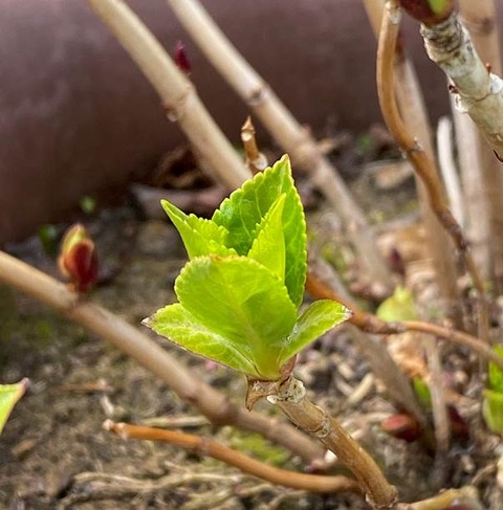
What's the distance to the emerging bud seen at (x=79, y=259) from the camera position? 14.8 inches
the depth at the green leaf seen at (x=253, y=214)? 11.3 inches
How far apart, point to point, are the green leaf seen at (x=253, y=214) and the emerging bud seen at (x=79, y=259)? 4.0 inches
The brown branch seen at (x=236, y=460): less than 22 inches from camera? yes
